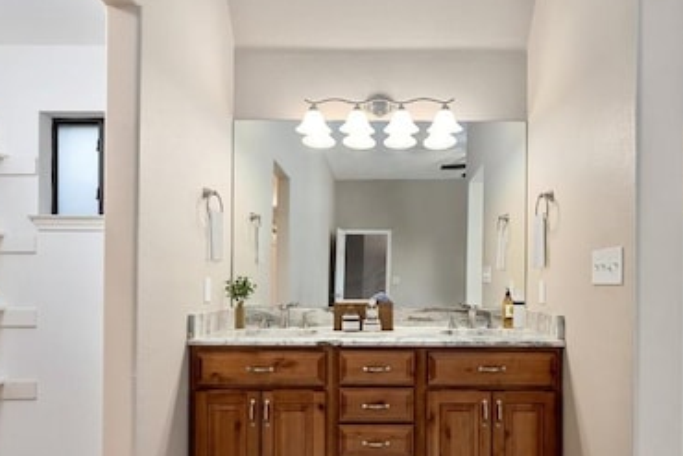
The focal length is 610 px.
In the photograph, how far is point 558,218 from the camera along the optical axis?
2591 millimetres

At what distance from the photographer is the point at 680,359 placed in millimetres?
1726

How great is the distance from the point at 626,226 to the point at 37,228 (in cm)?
290

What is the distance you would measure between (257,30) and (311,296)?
139cm

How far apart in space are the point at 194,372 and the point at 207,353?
0.09 m

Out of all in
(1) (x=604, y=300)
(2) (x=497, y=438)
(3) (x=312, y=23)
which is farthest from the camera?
(3) (x=312, y=23)

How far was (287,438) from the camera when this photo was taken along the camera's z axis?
258 centimetres

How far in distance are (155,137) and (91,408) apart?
1.76 metres

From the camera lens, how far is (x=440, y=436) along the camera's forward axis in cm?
254

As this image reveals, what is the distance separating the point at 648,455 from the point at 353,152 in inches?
85.8

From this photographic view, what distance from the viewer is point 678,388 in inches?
67.9

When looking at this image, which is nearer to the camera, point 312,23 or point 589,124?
point 589,124

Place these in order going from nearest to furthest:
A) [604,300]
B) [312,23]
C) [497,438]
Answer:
[604,300] < [497,438] < [312,23]

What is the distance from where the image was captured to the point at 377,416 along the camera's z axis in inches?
101

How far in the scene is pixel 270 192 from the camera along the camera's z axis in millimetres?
3385

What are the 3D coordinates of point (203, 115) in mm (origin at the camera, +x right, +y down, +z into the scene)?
(-598, -487, 2807)

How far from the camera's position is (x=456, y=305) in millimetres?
3327

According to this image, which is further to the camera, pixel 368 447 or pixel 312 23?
pixel 312 23

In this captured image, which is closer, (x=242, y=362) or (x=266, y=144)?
(x=242, y=362)

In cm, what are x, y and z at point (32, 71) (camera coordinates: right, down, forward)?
(-161, -81, 344)

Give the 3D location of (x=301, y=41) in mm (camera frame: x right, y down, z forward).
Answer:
(-191, -939, 3232)

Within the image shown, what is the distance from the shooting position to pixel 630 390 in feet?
5.79

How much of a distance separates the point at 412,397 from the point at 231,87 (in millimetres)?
1813
